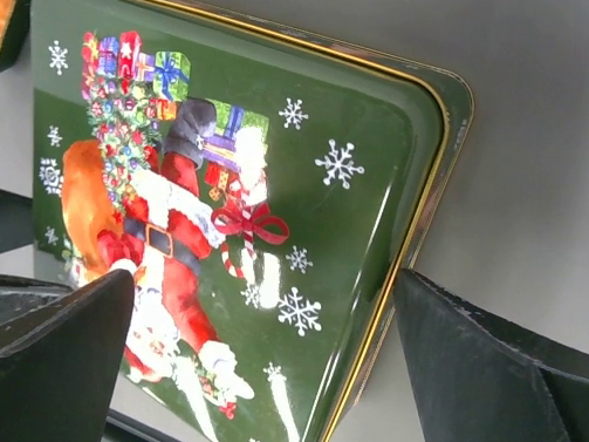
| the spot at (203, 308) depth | 17.1 cm. |
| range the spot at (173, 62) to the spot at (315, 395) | 11.9 cm. |
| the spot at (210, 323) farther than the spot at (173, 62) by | 2.9 cm. |
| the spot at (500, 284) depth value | 18.0 cm. |
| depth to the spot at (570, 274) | 16.6 cm. |
